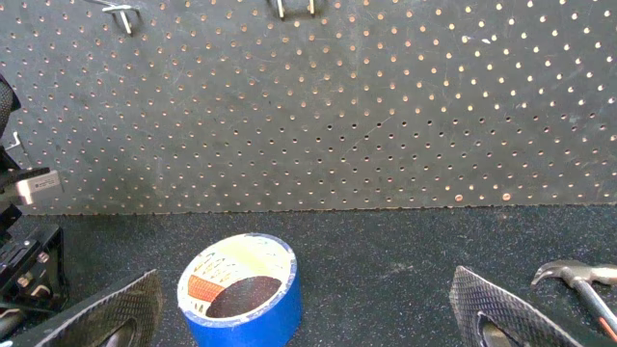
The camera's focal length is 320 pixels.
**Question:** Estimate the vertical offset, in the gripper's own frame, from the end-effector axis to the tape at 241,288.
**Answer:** 153 millimeters down

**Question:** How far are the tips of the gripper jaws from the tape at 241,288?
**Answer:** 210 millimeters

